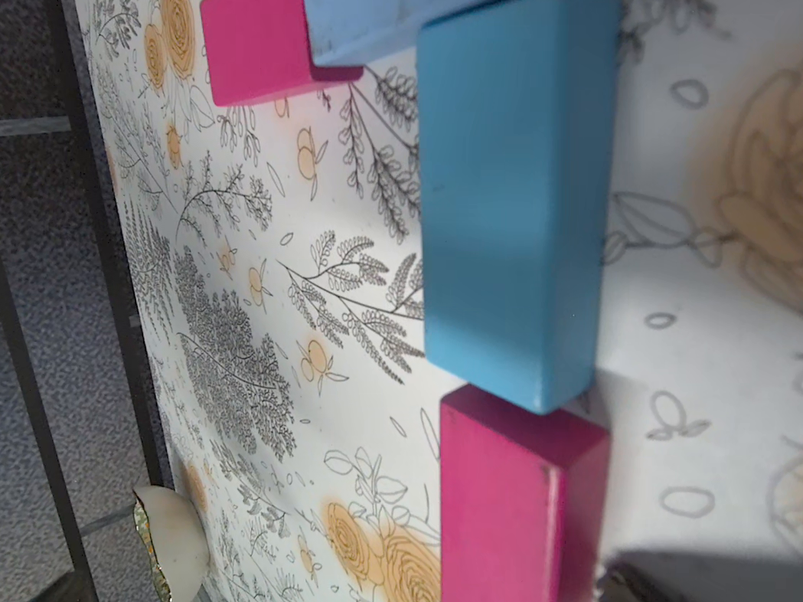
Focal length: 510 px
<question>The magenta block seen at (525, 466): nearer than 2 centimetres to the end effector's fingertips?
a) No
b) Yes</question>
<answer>a)</answer>
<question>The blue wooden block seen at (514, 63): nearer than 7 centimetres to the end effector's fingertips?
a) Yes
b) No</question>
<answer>b)</answer>
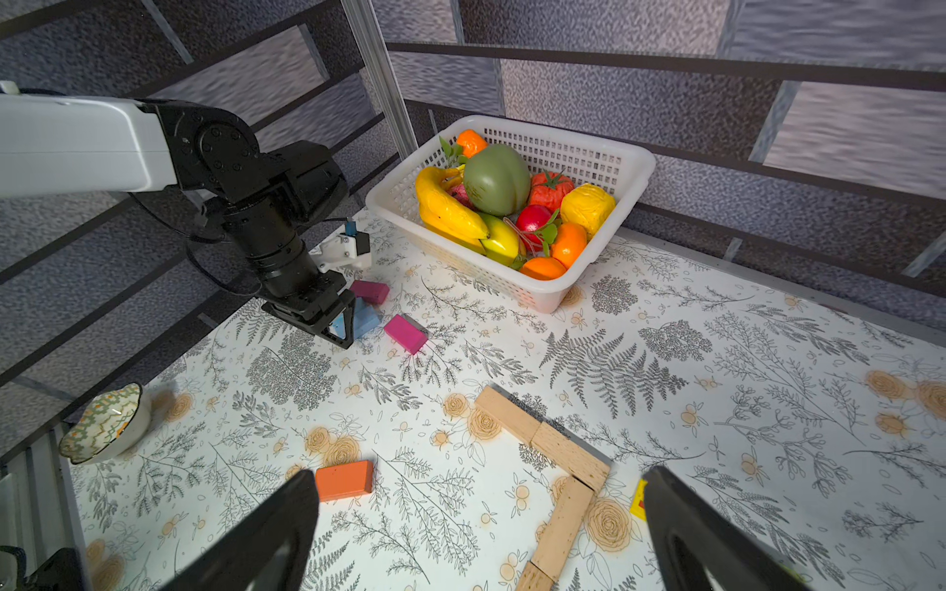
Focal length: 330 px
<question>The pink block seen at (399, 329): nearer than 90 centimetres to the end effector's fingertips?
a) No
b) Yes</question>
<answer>b)</answer>
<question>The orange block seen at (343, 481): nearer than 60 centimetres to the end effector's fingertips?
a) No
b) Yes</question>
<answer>b)</answer>
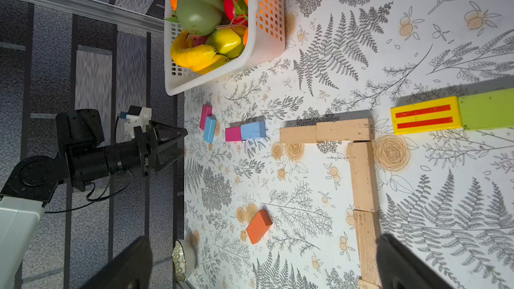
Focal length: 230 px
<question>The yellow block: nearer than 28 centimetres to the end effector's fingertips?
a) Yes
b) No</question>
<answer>a)</answer>
